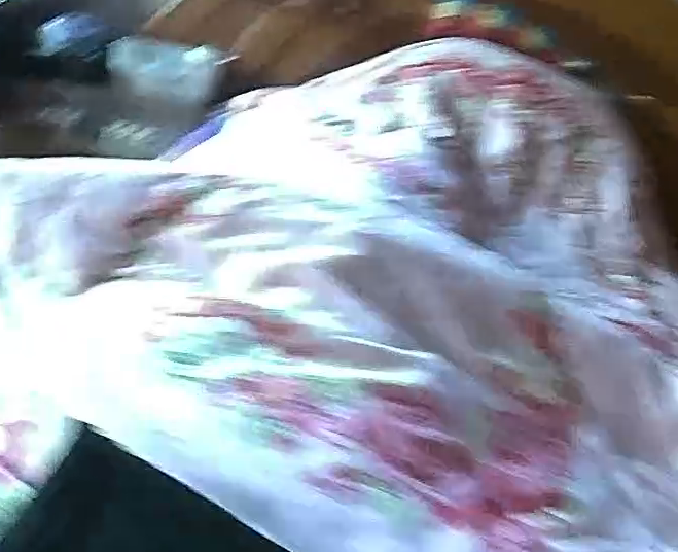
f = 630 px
Is the surface at (x=675, y=457) or is the surface at (x=283, y=36) the farther one from the camera?
the surface at (x=283, y=36)

The surface at (x=667, y=515) vs the surface at (x=66, y=346), which is nearer the lens?
the surface at (x=66, y=346)

Please identify which of the surface at (x=432, y=397) and the surface at (x=271, y=82) is nearest the camera.
the surface at (x=432, y=397)

I'd like the distance from the camera to the surface at (x=20, y=81).
about 138 cm

Distance between the surface at (x=20, y=81) and the surface at (x=66, y=346) please
about 138 cm

